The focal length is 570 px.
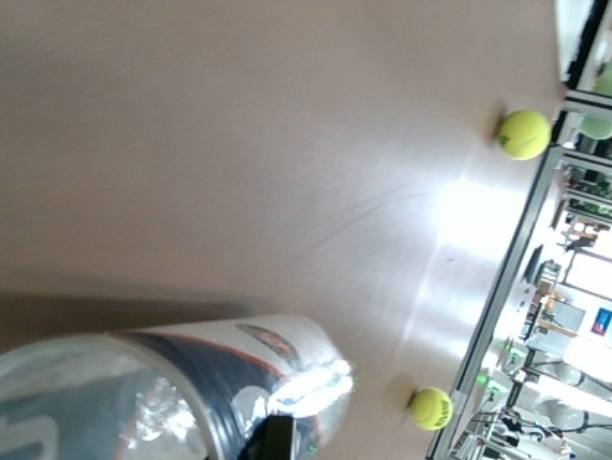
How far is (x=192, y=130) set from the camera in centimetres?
23.1

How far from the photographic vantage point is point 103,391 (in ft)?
0.654

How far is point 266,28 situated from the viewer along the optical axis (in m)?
0.253

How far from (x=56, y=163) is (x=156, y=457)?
0.110 m

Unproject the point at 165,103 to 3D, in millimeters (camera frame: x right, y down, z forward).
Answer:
(-52, -47, 212)

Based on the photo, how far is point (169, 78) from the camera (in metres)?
0.211

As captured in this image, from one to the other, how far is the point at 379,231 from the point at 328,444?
0.769 ft

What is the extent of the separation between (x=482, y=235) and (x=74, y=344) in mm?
942

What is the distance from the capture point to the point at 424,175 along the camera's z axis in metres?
0.565

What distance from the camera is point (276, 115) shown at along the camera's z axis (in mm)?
284

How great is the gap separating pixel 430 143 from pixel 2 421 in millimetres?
458

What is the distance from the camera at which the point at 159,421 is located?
20.8cm

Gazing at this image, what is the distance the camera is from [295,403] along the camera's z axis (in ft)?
0.625

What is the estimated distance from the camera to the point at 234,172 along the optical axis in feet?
0.879

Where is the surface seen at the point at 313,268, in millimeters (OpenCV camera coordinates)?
(5, 26, 390)

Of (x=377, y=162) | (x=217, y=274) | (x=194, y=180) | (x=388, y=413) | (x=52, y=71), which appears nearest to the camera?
(x=52, y=71)

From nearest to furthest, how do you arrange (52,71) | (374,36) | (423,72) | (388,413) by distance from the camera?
1. (52,71)
2. (374,36)
3. (423,72)
4. (388,413)

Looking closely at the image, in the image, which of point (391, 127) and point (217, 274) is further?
point (391, 127)

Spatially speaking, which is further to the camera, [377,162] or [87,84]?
[377,162]

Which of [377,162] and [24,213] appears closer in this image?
[24,213]

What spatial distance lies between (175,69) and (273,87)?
0.071 metres

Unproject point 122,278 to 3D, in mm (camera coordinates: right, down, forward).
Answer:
(-72, 19, 222)

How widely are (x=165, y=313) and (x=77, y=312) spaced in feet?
0.176
